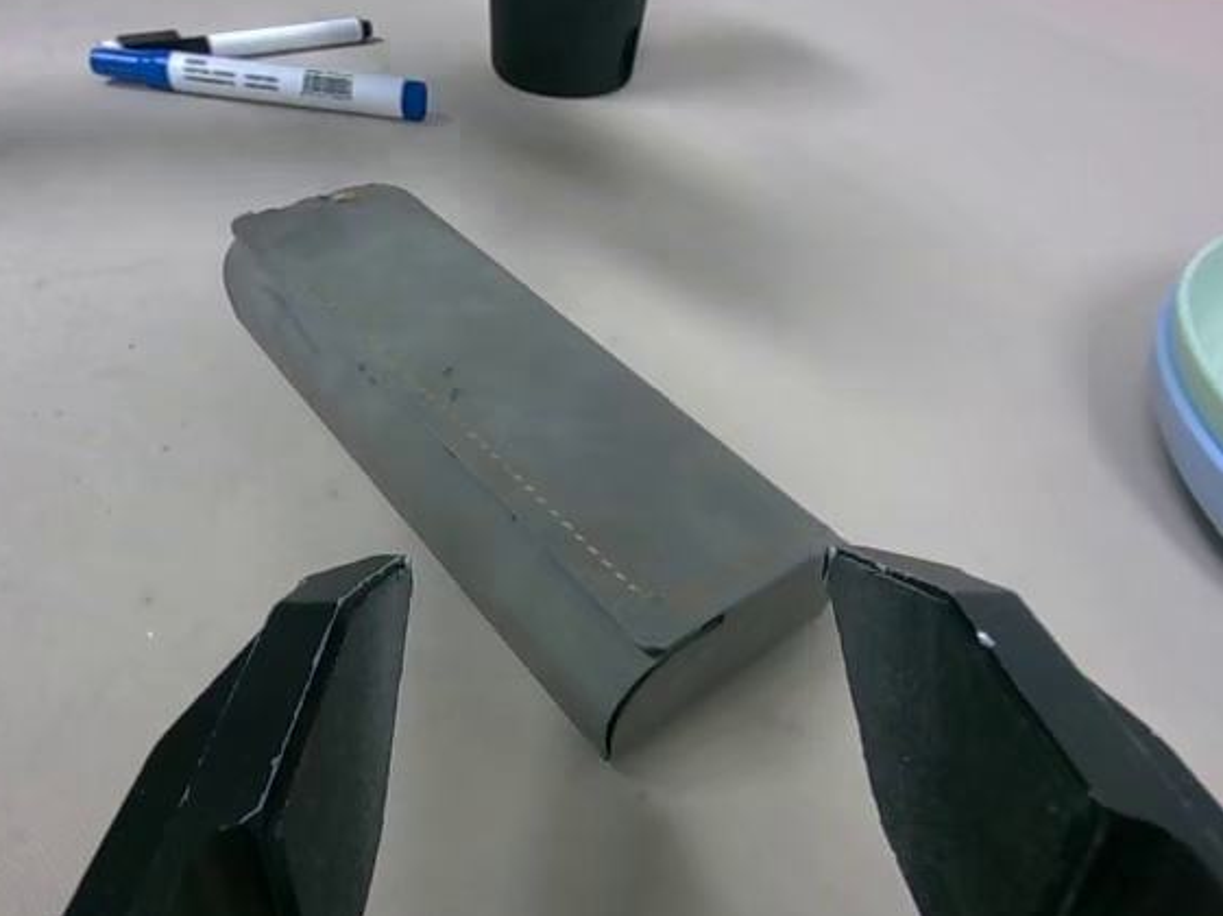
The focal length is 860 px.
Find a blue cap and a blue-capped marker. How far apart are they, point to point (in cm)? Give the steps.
Blue cap: at (134, 66), depth: about 31.1 cm
Blue-capped marker: at (184, 73), depth: about 31.0 cm
Offset in the image plane: about 1.9 cm
Depth offset = 31.1 - 31.0 = 0.1 cm
Total distance = sqrt(offset in the image plane^2 + depth offset^2) = sqrt(1.9^2 + 0.1^2) = 1.9 cm
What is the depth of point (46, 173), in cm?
26.9
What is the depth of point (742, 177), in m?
0.297
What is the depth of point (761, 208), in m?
0.283
